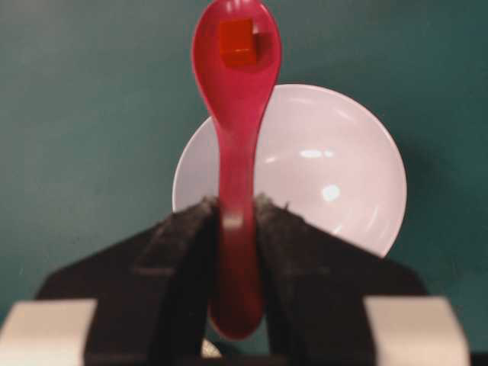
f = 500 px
For the red block, the width is 12 mm.
When the pink spoon and the white bowl are compared by distance to the camera, the closer is the pink spoon.
